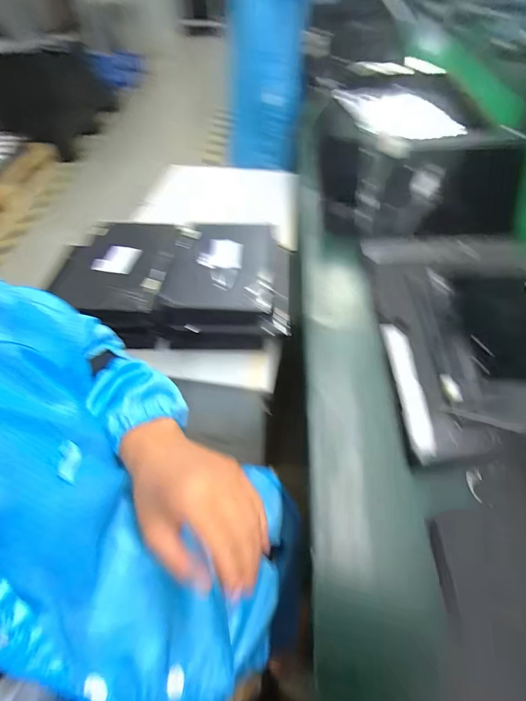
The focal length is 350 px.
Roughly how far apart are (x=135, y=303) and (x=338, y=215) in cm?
38.4

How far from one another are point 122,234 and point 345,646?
2.336 ft

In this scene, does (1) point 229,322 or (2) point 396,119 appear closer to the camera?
(1) point 229,322

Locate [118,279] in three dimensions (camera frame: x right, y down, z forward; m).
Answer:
(-0.252, -0.124, 0.618)

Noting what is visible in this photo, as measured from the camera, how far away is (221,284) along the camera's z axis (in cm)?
60.5

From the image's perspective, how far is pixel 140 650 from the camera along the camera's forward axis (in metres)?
0.295

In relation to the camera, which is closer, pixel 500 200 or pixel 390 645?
pixel 390 645

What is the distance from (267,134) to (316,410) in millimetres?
1111

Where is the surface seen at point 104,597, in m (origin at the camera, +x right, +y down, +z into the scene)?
(-0.130, 0.202, 0.289)

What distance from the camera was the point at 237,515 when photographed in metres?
0.281

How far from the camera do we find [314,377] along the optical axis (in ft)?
1.564

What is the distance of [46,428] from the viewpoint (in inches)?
9.96

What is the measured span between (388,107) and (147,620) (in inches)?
39.01

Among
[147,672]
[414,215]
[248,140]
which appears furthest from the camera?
[248,140]

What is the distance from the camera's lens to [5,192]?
68.66 inches

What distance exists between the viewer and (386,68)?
84.2 cm

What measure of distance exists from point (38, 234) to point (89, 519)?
1950 millimetres

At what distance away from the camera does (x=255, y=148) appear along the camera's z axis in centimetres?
128.1

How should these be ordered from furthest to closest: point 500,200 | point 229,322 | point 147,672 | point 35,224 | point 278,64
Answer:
1. point 35,224
2. point 278,64
3. point 500,200
4. point 229,322
5. point 147,672

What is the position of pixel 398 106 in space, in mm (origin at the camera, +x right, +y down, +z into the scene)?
(300, -540, 782)

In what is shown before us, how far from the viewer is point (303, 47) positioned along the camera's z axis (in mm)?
857

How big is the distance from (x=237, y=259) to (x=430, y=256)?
32.2cm

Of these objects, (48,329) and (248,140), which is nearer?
(48,329)
